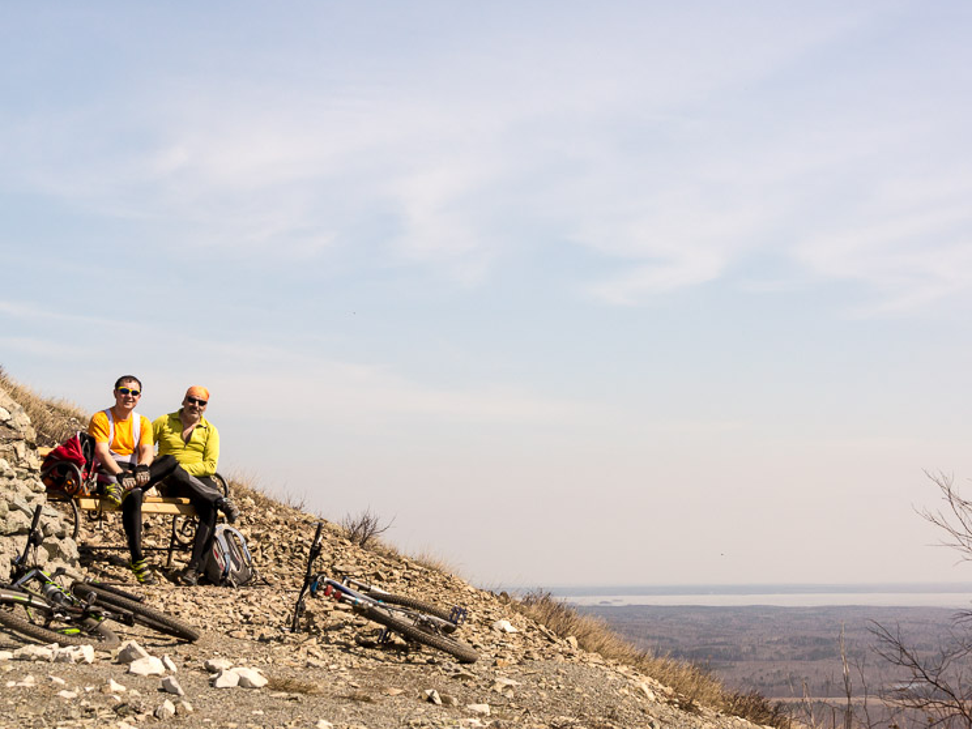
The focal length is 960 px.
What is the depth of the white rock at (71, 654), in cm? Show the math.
Edges: (53, 654), (95, 654)
True span ≈ 27.2 cm
Span in the image = 95 − 53 = 42 px
Depth = focal length × true span ÷ span in the image = 960 × 27.2 ÷ 42 = 621.7 cm
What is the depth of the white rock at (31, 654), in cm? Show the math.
Edges: (13, 652), (55, 654)
True span ≈ 26.7 cm
Span in the image = √((55 − 13)² + (654 − 652)²) = 42 px
Depth = focal length × true span ÷ span in the image = 960 × 26.7 ÷ 42 = 610.3 cm
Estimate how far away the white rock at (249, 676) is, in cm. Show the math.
Edges: (231, 669), (267, 684)
True span ≈ 26.0 cm
Span in the image = √((267 − 231)² + (684 − 669)²) = 39 px
Depth = focal length × true span ÷ span in the image = 960 × 26.0 ÷ 39 = 640.0 cm
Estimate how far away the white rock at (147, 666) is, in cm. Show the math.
Edges: (128, 670), (165, 669)
True span ≈ 24.0 cm
Span in the image = √((165 − 128)² + (670 − 669)²) = 37 px
Depth = focal length × true span ÷ span in the image = 960 × 24.0 ÷ 37 = 622.7 cm
